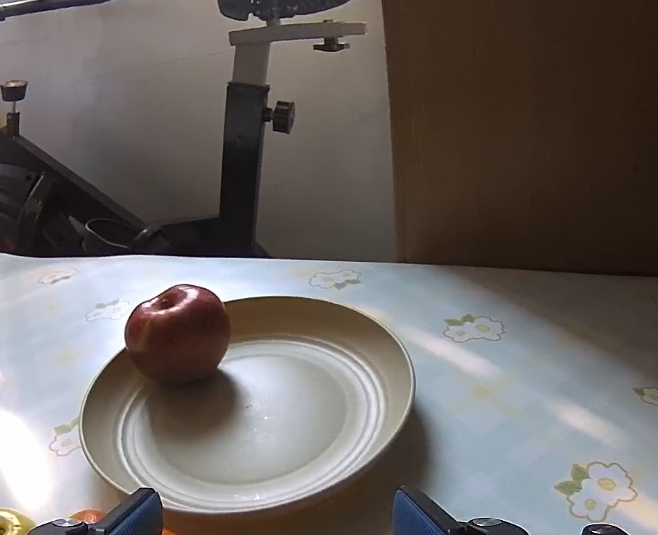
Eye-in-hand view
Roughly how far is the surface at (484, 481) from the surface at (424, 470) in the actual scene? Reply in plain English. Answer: It's about 3.2 cm.
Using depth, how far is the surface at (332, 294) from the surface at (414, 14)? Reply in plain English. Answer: Close to 25.6 cm.
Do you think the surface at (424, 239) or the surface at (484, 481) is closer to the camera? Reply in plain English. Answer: The surface at (484, 481) is closest.
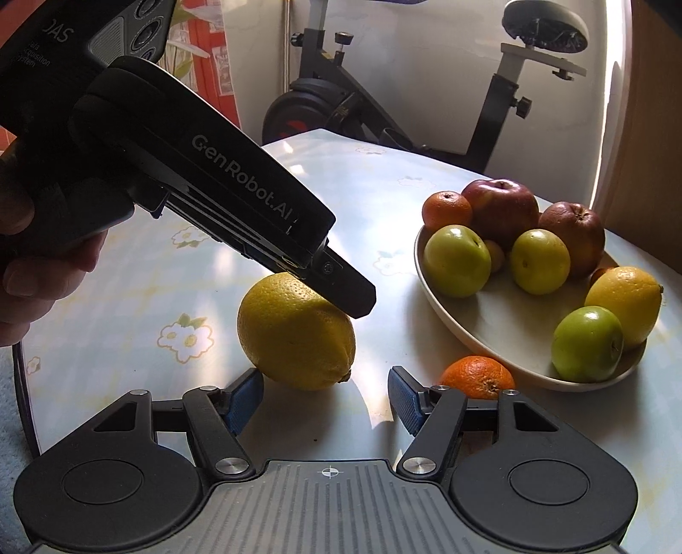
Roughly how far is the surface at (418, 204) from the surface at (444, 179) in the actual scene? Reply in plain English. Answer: It's about 9.0 cm.
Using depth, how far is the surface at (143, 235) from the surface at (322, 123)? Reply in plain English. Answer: Close to 77.8 cm.
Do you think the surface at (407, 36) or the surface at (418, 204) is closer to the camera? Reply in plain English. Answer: The surface at (418, 204) is closest.
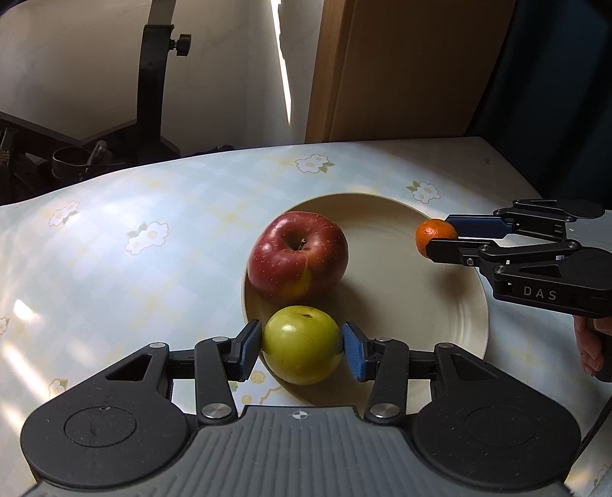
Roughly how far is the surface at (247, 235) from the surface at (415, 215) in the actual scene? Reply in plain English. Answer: It's about 15.6 cm.
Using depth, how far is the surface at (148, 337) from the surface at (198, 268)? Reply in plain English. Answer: Close to 7.1 cm.
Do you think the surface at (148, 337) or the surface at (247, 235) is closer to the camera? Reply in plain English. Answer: The surface at (148, 337) is closest.
